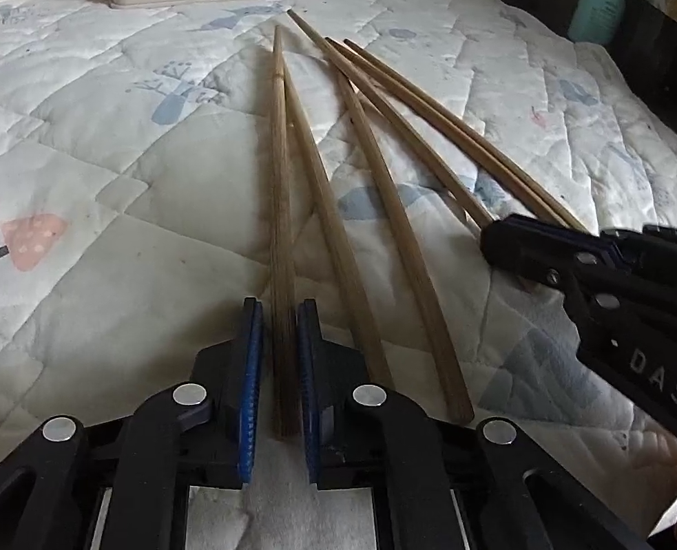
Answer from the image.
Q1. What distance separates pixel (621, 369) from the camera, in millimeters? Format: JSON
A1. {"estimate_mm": 85}

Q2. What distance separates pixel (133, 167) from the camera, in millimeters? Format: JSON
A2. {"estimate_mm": 152}

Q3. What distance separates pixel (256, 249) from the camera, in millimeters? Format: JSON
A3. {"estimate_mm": 144}

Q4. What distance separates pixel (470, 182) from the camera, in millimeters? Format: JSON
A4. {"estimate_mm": 192}

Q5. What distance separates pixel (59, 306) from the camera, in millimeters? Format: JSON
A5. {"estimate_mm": 112}

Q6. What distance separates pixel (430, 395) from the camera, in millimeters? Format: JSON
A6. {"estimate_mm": 125}

